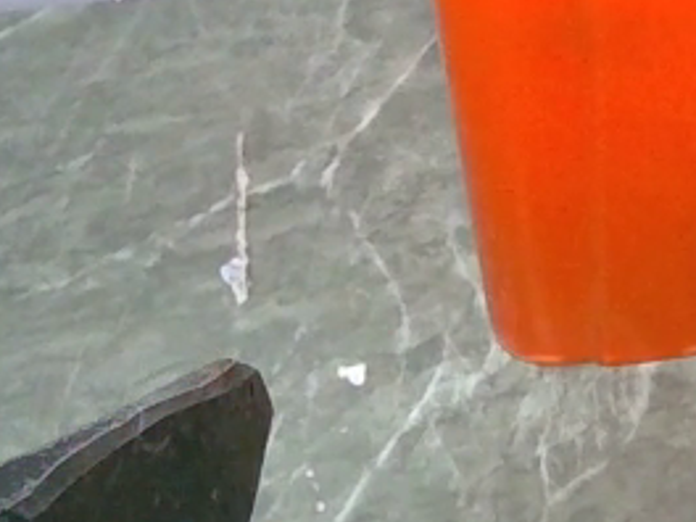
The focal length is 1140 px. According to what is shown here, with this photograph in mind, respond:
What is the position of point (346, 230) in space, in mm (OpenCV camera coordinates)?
(2, -14, 553)

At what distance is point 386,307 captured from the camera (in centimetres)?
52.2

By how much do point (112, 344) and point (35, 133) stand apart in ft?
0.465

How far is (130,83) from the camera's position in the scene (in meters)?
0.635

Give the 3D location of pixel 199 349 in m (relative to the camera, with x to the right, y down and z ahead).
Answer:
(-0.061, 0.038, 0.526)

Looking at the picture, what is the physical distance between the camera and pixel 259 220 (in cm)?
56.5

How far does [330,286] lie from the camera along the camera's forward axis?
1.753ft

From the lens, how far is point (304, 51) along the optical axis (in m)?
0.632

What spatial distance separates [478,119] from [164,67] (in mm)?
301

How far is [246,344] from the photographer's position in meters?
0.523

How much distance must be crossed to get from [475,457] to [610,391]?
6.4cm

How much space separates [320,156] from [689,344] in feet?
0.691

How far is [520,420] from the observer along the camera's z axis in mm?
476

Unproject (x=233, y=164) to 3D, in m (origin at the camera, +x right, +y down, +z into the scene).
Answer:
(-0.052, -0.047, 0.588)

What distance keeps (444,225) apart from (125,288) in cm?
14.5

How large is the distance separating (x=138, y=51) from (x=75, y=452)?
0.553 m

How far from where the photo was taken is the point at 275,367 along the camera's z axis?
1.682ft

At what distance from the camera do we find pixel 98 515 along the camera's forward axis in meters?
0.112
